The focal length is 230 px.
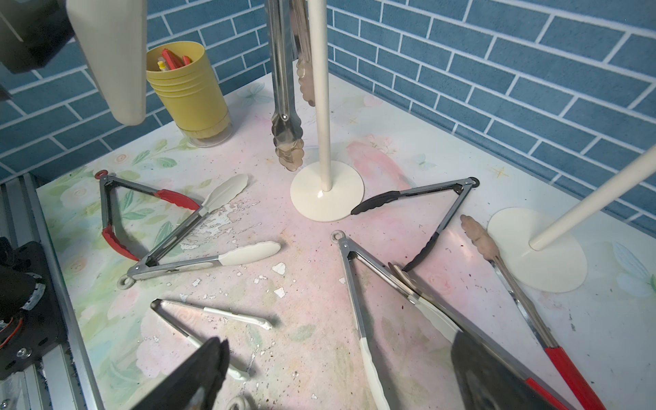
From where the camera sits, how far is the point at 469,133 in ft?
1.764

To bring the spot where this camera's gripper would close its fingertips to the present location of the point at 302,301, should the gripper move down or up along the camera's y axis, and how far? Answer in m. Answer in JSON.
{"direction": "down", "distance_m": 0.071}

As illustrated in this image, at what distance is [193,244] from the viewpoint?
1.288 ft

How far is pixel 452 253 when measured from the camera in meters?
0.375

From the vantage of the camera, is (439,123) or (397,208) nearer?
(397,208)

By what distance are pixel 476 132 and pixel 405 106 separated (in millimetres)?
188

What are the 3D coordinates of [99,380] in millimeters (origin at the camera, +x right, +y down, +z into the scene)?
(-296, 199, 292)

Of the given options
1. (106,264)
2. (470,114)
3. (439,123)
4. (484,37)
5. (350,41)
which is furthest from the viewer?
(350,41)

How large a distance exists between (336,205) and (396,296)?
0.580 feet

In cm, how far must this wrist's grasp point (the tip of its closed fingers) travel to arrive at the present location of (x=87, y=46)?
22.2

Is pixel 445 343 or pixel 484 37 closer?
pixel 445 343

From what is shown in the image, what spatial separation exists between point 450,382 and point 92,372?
1.493ft

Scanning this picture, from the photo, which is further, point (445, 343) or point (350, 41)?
point (350, 41)

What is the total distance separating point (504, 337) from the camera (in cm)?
30.8

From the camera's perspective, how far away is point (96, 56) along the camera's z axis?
0.151 metres

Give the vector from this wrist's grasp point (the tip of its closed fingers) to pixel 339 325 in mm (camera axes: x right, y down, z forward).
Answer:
(10, 95, 224)

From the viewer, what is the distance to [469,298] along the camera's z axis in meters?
0.336

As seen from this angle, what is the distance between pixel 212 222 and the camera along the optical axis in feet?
1.361

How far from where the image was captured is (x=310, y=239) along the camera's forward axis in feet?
1.287

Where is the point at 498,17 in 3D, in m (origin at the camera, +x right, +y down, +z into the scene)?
(0.283, -0.308, 0.391)

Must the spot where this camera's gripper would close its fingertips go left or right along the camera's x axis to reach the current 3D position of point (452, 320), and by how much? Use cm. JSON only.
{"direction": "right", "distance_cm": 16.4}

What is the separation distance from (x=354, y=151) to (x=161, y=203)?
0.398 meters

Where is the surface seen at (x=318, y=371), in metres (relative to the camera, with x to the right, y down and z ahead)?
(-0.016, 0.187, 0.291)

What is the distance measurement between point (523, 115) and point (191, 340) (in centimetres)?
65.9

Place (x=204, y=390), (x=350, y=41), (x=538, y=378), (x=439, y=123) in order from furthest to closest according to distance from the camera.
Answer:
(x=350, y=41) > (x=439, y=123) > (x=538, y=378) > (x=204, y=390)

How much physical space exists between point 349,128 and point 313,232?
10.94 inches

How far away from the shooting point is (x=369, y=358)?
27.7cm
